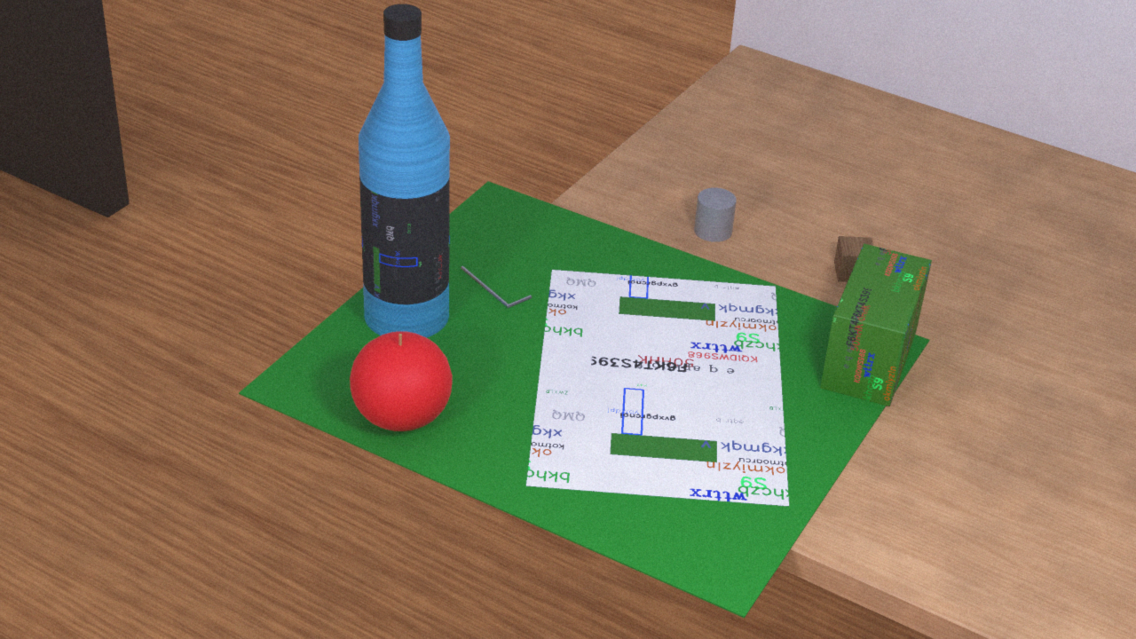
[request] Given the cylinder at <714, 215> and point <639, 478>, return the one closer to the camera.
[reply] point <639, 478>
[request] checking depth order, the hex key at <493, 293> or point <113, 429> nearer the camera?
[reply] hex key at <493, 293>
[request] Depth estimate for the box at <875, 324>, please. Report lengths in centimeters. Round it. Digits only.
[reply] 140
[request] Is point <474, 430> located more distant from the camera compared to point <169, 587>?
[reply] nope
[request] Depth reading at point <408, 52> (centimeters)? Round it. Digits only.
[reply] 133
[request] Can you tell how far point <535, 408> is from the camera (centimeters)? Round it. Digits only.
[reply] 141
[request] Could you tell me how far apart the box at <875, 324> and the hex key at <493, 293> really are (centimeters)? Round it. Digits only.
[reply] 36
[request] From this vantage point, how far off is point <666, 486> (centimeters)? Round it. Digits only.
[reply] 134
